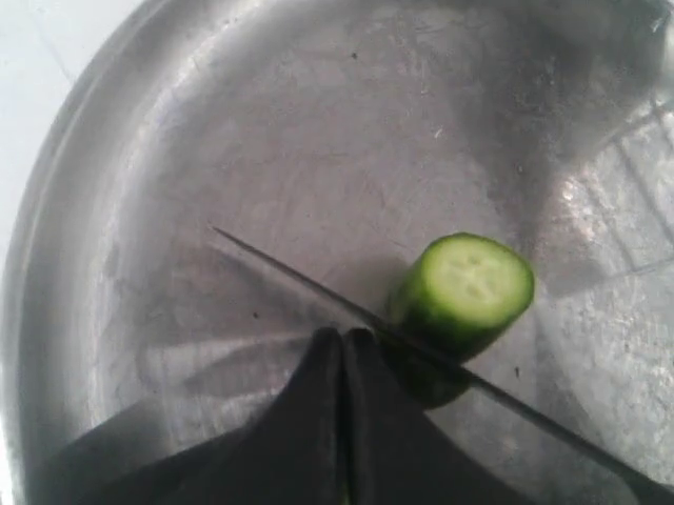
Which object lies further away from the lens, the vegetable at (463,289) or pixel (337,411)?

The vegetable at (463,289)

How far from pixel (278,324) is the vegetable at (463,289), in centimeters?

4.6 cm

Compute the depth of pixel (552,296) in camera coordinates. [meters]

0.151 m

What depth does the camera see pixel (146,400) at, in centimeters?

11.3 cm

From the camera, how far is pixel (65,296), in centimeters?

11.4 cm

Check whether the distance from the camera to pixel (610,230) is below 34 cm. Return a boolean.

True

